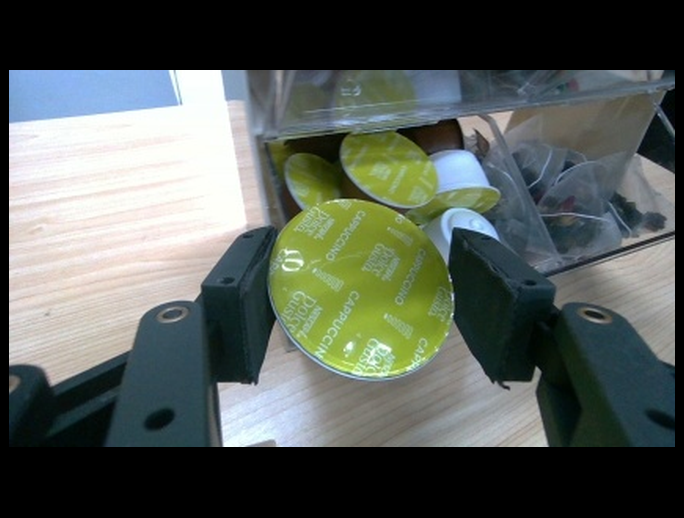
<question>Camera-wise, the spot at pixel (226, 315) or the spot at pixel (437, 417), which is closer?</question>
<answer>The spot at pixel (226, 315)</answer>
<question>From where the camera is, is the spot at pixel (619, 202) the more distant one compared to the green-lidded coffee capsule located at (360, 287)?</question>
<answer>Yes</answer>
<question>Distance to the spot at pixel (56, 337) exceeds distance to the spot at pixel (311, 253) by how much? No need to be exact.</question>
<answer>About 11 centimetres</answer>
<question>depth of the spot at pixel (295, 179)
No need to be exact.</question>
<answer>About 17 centimetres</answer>
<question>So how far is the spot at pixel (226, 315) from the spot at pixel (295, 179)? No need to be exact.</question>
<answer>About 11 centimetres</answer>
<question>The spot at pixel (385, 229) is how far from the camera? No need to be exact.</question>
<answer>About 10 centimetres</answer>
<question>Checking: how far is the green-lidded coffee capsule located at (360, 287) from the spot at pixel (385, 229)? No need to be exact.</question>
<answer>About 2 centimetres</answer>
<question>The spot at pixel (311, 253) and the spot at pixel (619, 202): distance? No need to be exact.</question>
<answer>About 25 centimetres</answer>
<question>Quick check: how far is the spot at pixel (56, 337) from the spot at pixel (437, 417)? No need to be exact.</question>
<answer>About 23 centimetres</answer>
